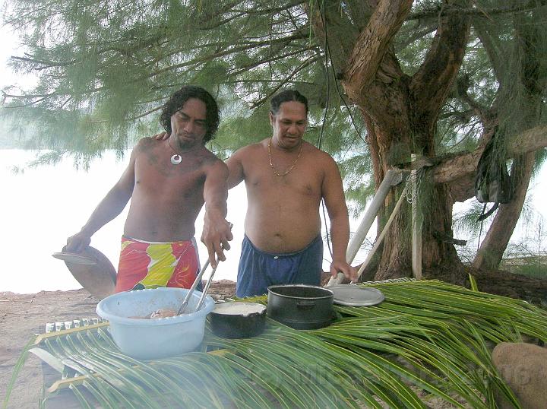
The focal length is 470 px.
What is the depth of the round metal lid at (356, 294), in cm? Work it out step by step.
Edge pixels: (333, 295), (384, 295)
Actual span: about 15.0 cm
Span in pixels = 384 - 333 = 51 px
Distance = focal length * actual span / span in pixels = 470 * 15.0 / 51 = 138.2 cm
